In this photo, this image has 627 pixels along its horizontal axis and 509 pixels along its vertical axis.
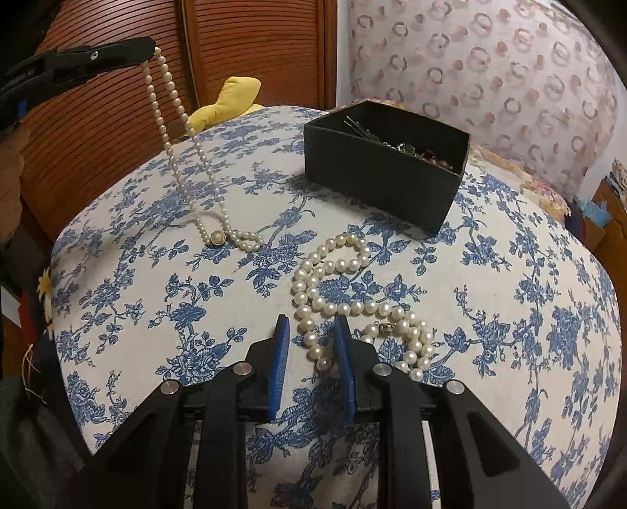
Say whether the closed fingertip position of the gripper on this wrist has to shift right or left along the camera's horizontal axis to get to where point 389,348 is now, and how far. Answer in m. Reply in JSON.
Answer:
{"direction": "right", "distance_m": 0.041}

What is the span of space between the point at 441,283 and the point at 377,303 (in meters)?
0.052

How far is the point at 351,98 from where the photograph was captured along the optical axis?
1.881 m

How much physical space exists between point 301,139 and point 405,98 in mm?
1958

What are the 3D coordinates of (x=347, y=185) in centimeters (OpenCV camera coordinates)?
(2.9, -6.6, 19.3)

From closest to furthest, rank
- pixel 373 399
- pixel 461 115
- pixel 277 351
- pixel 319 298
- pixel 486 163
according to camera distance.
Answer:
pixel 373 399 → pixel 277 351 → pixel 319 298 → pixel 486 163 → pixel 461 115

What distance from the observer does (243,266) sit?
0.158 m

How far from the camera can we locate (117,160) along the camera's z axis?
54.4cm

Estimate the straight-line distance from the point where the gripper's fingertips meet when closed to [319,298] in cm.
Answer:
1.9

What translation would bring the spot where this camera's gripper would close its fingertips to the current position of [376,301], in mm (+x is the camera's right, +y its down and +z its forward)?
(37, -14, 11)

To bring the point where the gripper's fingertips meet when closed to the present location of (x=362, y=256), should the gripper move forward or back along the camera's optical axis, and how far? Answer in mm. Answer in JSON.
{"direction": "forward", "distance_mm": 27}

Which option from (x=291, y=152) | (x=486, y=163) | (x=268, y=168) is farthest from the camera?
(x=486, y=163)

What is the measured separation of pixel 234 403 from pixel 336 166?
17.9 cm

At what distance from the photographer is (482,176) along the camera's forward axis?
0.237 m

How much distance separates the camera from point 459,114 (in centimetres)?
136.3

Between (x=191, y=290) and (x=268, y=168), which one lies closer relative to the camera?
(x=191, y=290)

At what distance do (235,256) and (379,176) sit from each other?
0.120 metres

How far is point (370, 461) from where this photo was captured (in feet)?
0.277

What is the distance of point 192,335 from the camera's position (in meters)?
0.127

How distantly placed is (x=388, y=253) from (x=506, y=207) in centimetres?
17.9

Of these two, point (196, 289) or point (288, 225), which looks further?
point (288, 225)

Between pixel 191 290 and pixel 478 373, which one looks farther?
pixel 191 290

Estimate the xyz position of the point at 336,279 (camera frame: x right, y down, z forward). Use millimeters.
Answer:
(15, 10, 150)

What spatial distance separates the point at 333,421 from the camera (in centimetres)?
9.9

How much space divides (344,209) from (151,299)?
0.537ft

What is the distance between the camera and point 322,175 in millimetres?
201

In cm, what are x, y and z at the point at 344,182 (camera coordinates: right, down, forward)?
(2.7, -6.8, 19.3)
